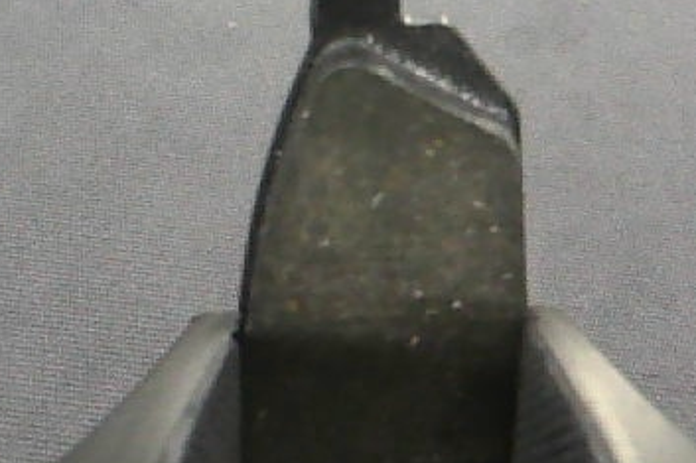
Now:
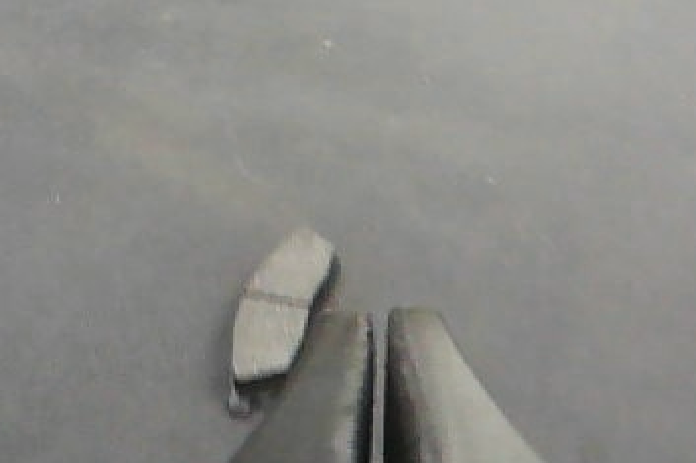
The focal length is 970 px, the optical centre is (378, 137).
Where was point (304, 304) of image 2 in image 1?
[33, 202]
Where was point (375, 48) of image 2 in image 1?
out of view
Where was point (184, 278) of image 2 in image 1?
out of view
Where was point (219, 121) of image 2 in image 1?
out of view
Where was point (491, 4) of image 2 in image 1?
out of view
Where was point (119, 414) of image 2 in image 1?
out of view
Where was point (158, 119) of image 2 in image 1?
out of view
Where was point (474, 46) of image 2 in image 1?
out of view
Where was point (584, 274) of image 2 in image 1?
hidden
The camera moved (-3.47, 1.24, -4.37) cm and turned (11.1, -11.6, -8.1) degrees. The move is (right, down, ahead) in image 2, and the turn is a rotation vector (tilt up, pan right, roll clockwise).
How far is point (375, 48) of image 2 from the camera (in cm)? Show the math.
In image 1: out of view, so can't triangulate
Estimated depth: about 67.1 cm
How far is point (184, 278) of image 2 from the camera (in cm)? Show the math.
In image 1: out of view, so can't triangulate
Estimated depth: about 48.0 cm
